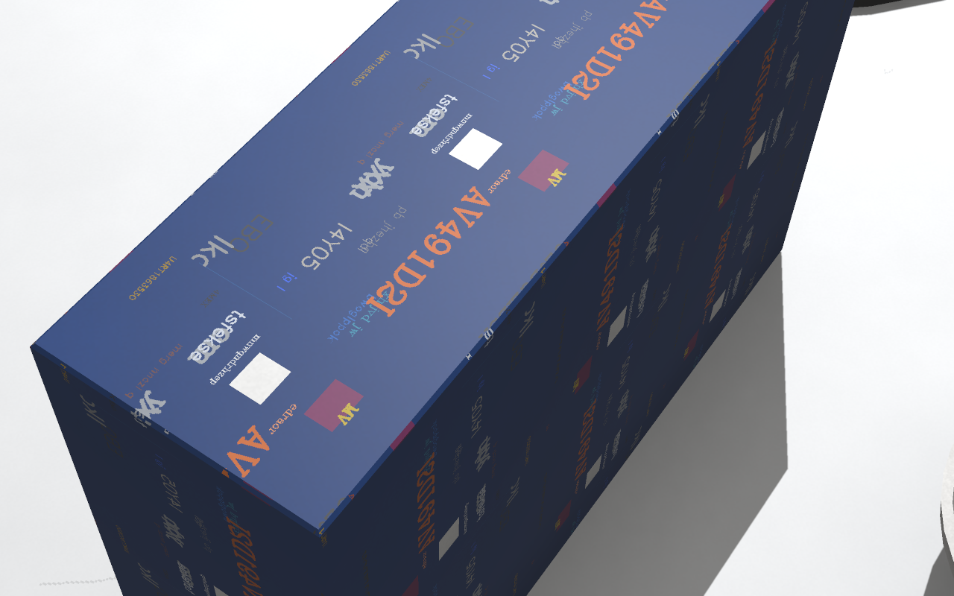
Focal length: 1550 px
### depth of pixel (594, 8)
Approx. 34 cm.

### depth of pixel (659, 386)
Approx. 44 cm.

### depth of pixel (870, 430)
Approx. 46 cm.

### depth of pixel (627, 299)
Approx. 36 cm.

